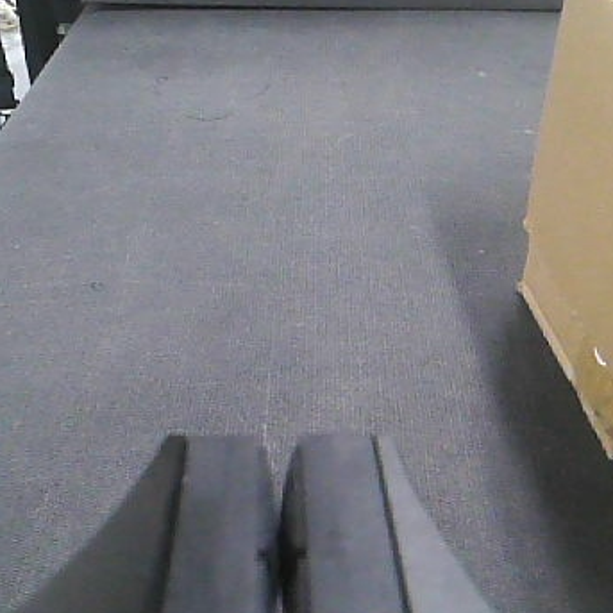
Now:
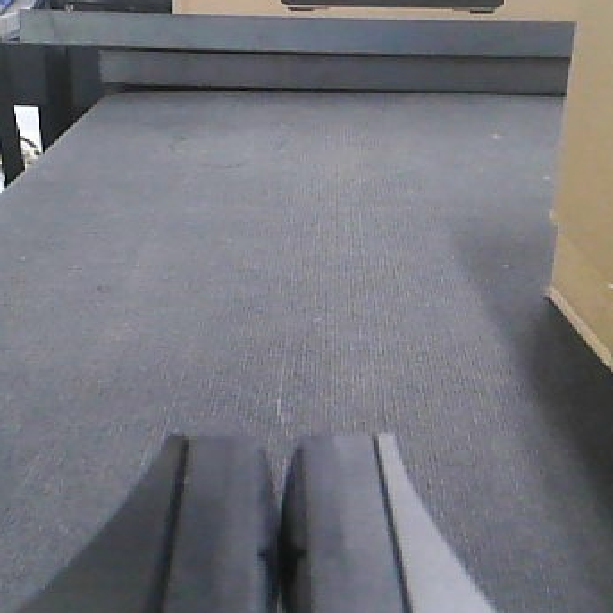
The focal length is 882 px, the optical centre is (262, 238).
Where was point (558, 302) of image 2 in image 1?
[529, 301]
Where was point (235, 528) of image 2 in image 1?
on the gripper
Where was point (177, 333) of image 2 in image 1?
[169, 343]
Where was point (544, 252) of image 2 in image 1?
[519, 234]
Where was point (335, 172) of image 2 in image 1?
[319, 127]
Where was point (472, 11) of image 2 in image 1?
out of view
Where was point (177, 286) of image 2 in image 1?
[168, 283]
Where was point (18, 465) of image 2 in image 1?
[30, 505]
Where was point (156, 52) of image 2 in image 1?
out of view
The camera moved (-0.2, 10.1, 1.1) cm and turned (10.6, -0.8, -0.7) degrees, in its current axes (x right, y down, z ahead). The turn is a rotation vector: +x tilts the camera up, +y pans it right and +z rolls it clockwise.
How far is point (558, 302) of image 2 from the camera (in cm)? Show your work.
In image 1: (529, 301)
Lens distortion: small
Corrected for the turn = (529, 301) rotated by (-10.6, 0.8, 0.7) degrees = (549, 473)
Parallax in y = 473 - 302 = 171 px
Pixels from centre = 473 - 238 = 235 px
Depth = (focal length × move down - pixels from centre × move ahead) / parallax = (882 × 10.1 - 235 × 1.1) / 171 = (8908.2 - 258.5) / 171 = 8649.7 / 171 = 50.6 cm
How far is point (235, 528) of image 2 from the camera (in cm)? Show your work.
In image 1: it moves with the camera, so can't triangulate
Estimated depth ≈ 8.5 cm
